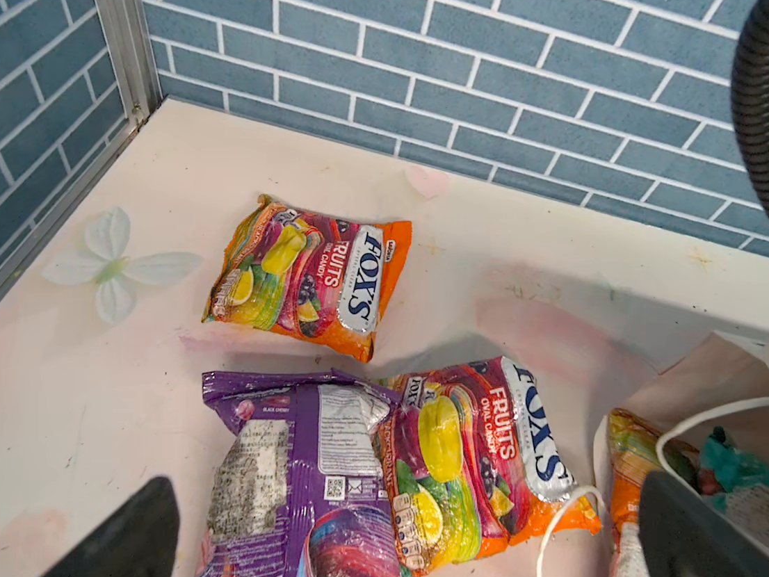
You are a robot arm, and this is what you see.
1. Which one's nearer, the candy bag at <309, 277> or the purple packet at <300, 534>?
the purple packet
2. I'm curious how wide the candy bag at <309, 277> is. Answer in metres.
0.145 metres
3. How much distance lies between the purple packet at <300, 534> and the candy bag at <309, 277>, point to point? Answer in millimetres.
170 millimetres
